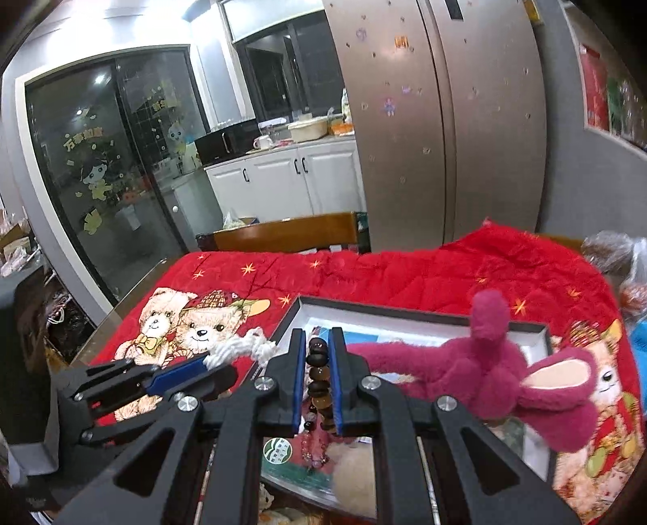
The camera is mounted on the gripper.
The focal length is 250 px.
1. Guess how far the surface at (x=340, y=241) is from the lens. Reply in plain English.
Maybe 54 centimeters.
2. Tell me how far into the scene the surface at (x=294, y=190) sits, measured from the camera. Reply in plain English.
Close to 170 centimeters.
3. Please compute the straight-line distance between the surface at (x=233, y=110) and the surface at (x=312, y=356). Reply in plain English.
About 233 centimeters.
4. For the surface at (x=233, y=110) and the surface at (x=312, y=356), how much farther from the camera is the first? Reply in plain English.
The surface at (x=233, y=110) is 166 centimeters farther back.
